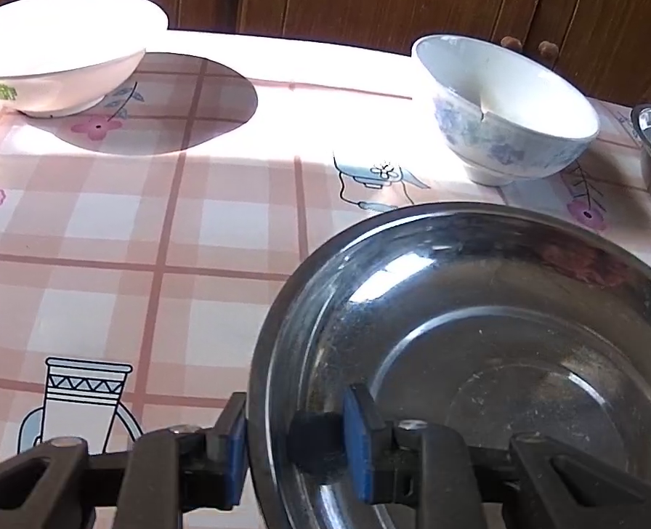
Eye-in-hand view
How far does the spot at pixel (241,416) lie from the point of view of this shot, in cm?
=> 12.9
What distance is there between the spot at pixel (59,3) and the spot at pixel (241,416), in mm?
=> 358
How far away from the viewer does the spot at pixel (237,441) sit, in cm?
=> 11.4
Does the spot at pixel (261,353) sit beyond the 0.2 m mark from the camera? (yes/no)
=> No
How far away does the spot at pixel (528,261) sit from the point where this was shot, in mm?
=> 211
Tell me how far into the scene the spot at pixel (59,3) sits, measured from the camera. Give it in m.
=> 0.335
